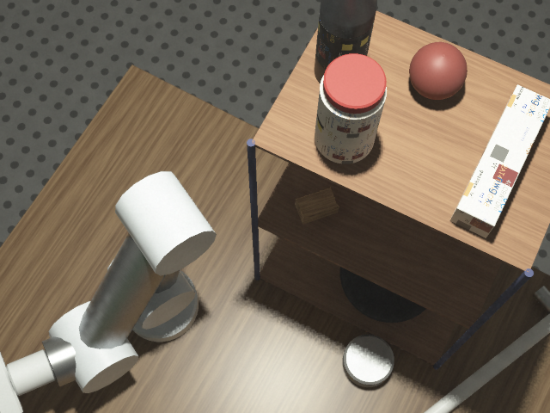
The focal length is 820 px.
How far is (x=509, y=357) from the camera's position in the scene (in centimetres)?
139.6

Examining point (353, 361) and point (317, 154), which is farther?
point (353, 361)

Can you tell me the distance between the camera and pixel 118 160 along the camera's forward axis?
61.20 inches

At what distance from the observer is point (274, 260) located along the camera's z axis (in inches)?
58.15

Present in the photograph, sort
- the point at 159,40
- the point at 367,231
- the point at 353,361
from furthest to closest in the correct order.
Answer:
the point at 159,40 > the point at 353,361 > the point at 367,231

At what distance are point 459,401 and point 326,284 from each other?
0.980ft

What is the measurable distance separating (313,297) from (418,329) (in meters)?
0.191

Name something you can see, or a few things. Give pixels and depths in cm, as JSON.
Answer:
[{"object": "ball", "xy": [437, 70], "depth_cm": 93.1}, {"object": "box", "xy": [501, 162], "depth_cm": 91.3}, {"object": "jar", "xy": [350, 107], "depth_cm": 83.1}, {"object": "can", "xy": [368, 360], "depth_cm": 138.2}]

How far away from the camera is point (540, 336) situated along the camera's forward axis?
4.631ft

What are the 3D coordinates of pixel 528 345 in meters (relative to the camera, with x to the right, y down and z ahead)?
(0.431, 0.237, 1.405)

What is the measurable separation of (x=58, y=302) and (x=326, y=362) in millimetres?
483

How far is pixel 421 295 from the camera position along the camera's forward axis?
1176 millimetres

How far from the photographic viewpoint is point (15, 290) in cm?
146.0

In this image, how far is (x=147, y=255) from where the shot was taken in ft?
3.679

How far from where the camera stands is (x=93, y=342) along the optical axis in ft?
4.085

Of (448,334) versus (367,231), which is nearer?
(367,231)

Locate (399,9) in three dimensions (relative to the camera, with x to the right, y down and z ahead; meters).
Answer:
(0.418, -0.664, 2.775)

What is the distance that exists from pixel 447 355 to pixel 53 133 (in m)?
1.676
